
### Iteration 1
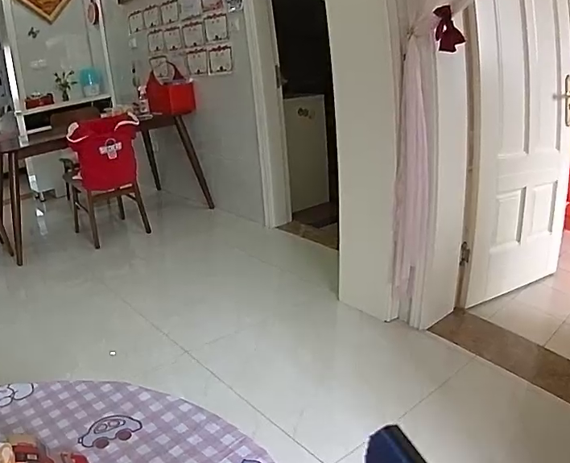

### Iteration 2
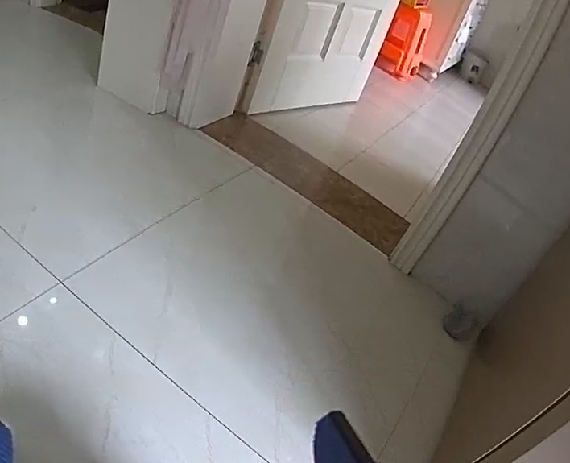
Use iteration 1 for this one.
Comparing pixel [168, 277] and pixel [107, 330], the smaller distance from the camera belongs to pixel [107, 330].
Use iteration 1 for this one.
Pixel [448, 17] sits 4.9 feet from the camera.
